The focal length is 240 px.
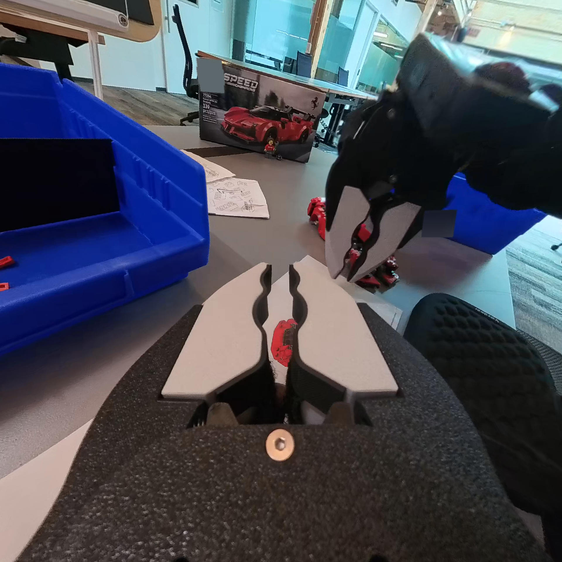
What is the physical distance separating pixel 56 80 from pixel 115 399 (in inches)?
15.18

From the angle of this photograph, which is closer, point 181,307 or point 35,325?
point 35,325

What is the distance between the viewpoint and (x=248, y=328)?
0.084 meters

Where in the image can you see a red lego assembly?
(381,272)

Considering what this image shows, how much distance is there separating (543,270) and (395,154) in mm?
3163

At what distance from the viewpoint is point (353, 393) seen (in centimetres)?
6.3

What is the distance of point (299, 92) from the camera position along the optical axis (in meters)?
0.499

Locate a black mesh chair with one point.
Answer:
[487,381]

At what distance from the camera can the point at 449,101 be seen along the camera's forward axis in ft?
0.312

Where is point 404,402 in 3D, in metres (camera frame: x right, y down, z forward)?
(0.032, 0.031, 0.061)

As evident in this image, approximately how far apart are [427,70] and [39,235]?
1.046 feet

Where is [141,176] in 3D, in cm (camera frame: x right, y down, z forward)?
(-12.8, -9.5, 21.6)

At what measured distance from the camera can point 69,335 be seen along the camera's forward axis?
0.162 m

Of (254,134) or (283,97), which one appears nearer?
(283,97)

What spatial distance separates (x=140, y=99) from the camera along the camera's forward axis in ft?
11.160

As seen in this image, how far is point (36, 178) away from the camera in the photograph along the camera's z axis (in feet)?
0.665

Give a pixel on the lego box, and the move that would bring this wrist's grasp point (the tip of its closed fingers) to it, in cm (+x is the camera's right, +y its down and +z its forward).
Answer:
[259, 116], offset (-4.8, -35.5, 37.6)

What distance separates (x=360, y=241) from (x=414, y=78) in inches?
7.28

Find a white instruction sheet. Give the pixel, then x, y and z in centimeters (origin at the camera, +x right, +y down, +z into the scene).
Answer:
(282, 291), at (0.1, 1.1, 24.1)

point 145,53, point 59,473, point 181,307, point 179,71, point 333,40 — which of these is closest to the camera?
point 59,473

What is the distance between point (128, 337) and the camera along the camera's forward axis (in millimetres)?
171

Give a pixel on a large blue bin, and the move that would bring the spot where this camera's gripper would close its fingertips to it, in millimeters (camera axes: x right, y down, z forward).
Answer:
(90, 229), offset (-193, -44, 95)
